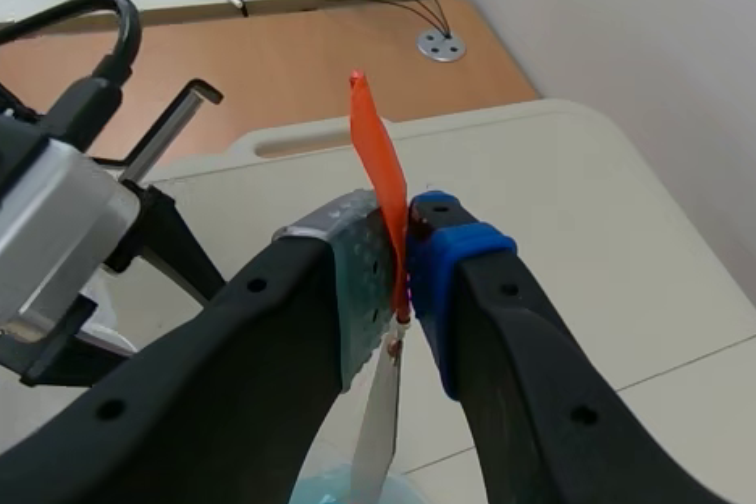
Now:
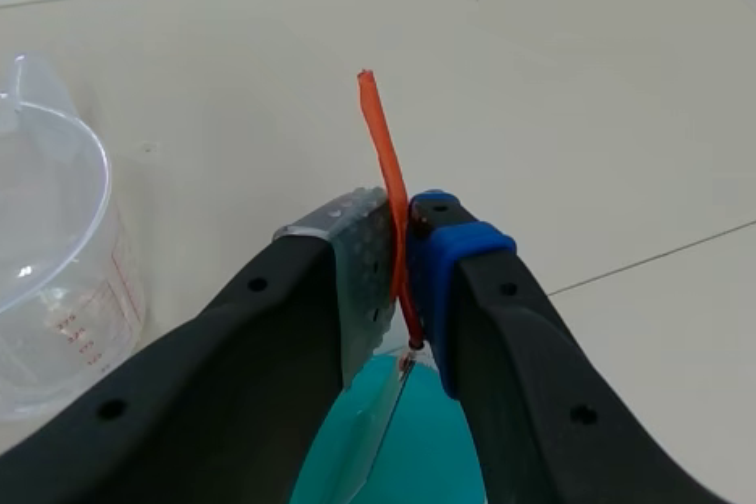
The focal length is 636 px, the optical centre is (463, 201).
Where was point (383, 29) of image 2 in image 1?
hidden
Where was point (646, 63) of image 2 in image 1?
[564, 243]
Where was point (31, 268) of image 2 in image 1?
hidden
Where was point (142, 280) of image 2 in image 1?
hidden
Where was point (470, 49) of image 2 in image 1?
hidden
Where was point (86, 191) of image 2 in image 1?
hidden
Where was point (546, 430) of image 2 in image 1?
on the gripper
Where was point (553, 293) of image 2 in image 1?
hidden
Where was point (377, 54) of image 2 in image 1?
hidden
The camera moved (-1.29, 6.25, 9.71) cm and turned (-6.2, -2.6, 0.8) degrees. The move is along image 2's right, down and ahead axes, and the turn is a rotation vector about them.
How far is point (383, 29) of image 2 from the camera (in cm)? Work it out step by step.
Match in image 1: hidden, so can't triangulate
Depth ≈ 37.2 cm
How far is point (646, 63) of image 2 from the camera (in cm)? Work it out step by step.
Match in image 1: (564, 243)
Lens distortion: small
Corrected for the turn = (564, 243) rotated by (6.2, 2.6, -0.8) degrees = (594, 173)
Shift in y = 173 - 63 = 110 px
Pixels from centre = 173 - 201 = -28 px
Depth = (focal length · move down - pixels from centre · move ahead) / shift = (636 · 6.25 - (-28) · 9.71) / 110 = (3975 - (-271.88)) / 110 = 4246.88 / 110 = 38.6 cm
